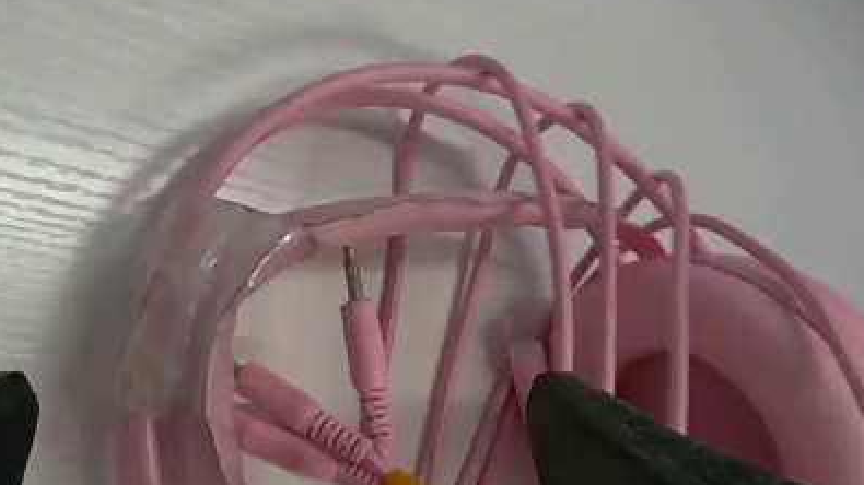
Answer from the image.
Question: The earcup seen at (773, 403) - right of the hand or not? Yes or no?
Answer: yes

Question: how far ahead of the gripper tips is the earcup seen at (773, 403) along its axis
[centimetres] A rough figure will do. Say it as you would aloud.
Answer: three centimetres

